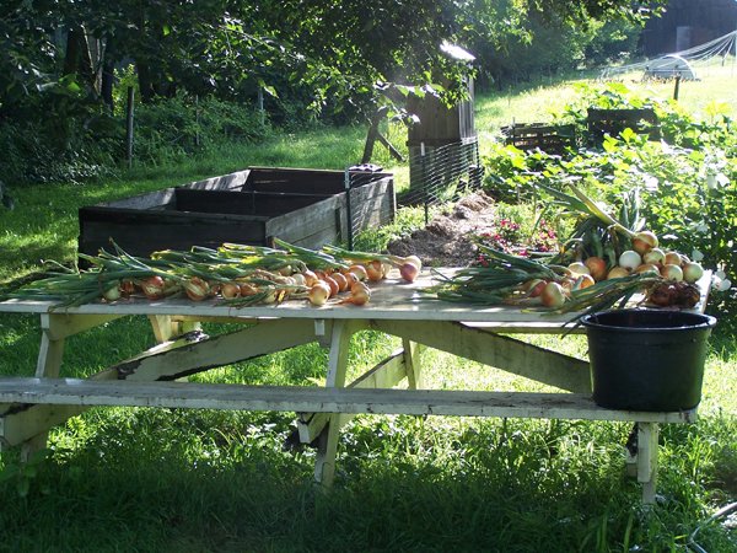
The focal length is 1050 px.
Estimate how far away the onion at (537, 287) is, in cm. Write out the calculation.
Edges: (524, 286), (545, 286)
Physical size ≈ 8.1 cm
Size in pixels = 545 − 524 = 21 px
Distance from the camera = focal length × physical size ÷ size in pixels = 1050 × 8.1 ÷ 21 = 405.0 cm
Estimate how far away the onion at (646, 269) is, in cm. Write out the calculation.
Edges: (635, 271), (659, 272)
Physical size ≈ 9.2 cm
Size in pixels = √((659 − 635)² + (272 − 271)²) = 24 px
Distance from the camera = focal length × physical size ÷ size in pixels = 1050 × 9.2 ÷ 24 = 402.5 cm
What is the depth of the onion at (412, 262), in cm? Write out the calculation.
Edges: (403, 258), (421, 268)
Physical size ≈ 9.3 cm
Size in pixels = √((421 − 403)² + (268 − 258)²) = 21 px
Distance from the camera = focal length × physical size ÷ size in pixels = 1050 × 9.3 ÷ 21 = 465.0 cm
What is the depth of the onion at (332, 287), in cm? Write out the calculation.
Edges: (326, 275), (335, 296)
Physical size ≈ 9.1 cm
Size in pixels = √((335 − 326)² + (296 − 275)²) = 23 px
Distance from the camera = focal length × physical size ÷ size in pixels = 1050 × 9.1 ÷ 23 = 415.4 cm
